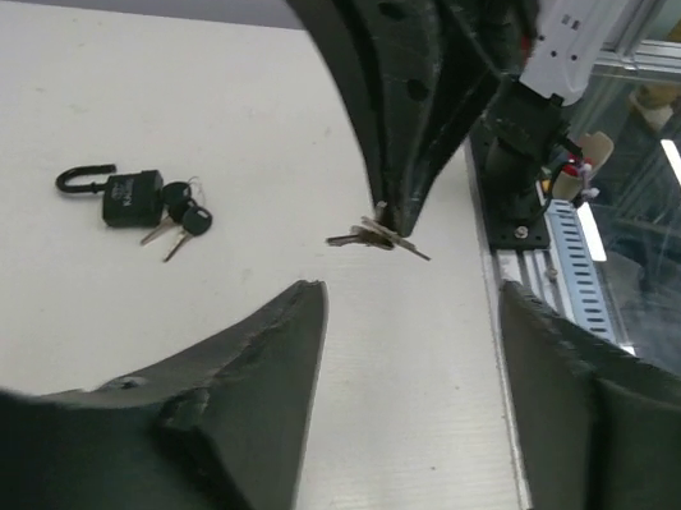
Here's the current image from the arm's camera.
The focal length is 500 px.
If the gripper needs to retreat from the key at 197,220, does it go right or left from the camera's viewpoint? Right.
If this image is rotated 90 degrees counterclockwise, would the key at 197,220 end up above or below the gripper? Below.
